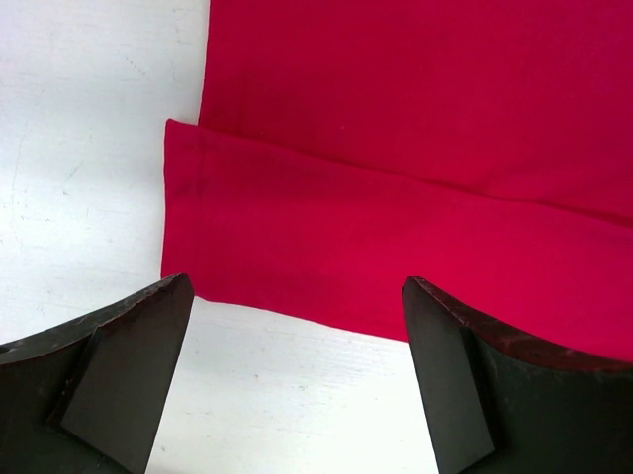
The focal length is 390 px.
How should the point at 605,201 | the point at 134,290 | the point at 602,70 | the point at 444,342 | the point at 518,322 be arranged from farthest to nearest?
the point at 134,290 > the point at 518,322 > the point at 605,201 > the point at 602,70 > the point at 444,342

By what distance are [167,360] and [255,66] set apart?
0.519ft

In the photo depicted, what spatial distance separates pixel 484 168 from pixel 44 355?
0.710 feet

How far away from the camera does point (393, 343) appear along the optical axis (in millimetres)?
265

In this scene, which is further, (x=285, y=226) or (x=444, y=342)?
(x=285, y=226)

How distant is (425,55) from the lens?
0.200 m

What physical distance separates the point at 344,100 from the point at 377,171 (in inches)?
1.72

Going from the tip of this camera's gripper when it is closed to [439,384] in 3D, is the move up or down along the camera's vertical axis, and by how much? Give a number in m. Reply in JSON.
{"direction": "down", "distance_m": 0.023}

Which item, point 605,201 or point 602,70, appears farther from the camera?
point 605,201

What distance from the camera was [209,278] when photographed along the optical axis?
261 mm

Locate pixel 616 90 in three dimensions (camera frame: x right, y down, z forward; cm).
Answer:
(15.8, -7.7, 19.7)

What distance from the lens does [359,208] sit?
0.232 m

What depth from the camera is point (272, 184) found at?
232mm

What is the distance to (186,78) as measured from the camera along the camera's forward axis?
0.217m

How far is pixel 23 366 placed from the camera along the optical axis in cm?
6.5

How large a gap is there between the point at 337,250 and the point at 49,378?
0.185m

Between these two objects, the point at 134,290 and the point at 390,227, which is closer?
the point at 390,227

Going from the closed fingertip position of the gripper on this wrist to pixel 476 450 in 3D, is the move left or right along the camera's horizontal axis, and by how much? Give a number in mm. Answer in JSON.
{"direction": "right", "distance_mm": 42}

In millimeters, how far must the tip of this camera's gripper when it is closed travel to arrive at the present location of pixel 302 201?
94

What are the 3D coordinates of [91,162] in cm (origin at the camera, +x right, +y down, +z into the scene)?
(-13.6, -4.9, 24.0)

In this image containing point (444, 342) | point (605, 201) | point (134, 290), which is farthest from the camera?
point (134, 290)

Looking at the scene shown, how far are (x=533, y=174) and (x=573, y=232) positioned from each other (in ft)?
0.145

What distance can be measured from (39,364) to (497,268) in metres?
0.235

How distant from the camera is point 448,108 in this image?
208mm

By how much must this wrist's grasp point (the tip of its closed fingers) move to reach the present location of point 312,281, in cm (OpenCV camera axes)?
(0.7, 1.0, 10.4)

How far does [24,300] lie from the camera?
0.931 ft

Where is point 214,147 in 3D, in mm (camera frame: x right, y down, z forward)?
(-56, -55, 228)
